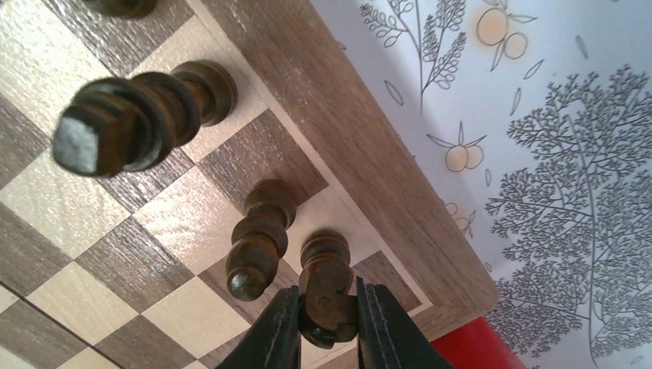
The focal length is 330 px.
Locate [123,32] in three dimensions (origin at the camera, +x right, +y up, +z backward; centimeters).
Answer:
(-5.5, 4.2, -8.9)

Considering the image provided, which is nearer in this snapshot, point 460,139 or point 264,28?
point 264,28

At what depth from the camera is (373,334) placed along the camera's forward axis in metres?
0.069

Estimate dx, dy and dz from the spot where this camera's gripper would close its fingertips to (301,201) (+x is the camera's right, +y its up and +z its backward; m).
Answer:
(-0.011, 0.029, -0.014)

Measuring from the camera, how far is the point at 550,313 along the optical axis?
163mm

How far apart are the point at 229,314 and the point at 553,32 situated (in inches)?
6.10

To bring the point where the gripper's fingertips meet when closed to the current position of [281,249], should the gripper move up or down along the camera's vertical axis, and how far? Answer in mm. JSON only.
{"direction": "up", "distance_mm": 18}

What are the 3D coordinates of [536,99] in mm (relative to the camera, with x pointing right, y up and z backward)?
(77, 33, -121)

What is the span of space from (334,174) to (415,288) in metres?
0.056

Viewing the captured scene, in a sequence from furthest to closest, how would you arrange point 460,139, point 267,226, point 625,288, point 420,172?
point 625,288
point 460,139
point 420,172
point 267,226

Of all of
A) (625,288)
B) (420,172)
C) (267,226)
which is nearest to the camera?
(267,226)

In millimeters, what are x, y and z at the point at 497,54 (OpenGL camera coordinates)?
(60, 47, -115)

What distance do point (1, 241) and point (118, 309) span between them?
1.74 inches

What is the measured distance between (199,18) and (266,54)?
0.064ft

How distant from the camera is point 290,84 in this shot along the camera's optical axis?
9.4cm

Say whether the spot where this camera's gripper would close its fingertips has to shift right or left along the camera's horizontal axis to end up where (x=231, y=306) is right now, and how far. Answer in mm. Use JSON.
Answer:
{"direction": "left", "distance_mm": 39}

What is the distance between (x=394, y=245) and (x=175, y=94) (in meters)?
0.084

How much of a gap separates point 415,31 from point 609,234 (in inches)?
4.93

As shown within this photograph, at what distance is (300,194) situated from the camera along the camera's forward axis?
10.8 cm

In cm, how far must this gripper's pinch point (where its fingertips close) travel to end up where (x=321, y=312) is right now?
1.2

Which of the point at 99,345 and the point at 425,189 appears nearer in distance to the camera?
the point at 425,189

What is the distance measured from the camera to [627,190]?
0.448 feet

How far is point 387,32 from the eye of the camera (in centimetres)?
11.2

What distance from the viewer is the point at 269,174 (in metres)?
0.105

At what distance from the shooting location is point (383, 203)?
11.0cm

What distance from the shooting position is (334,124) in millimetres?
99

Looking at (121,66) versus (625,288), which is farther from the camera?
(625,288)
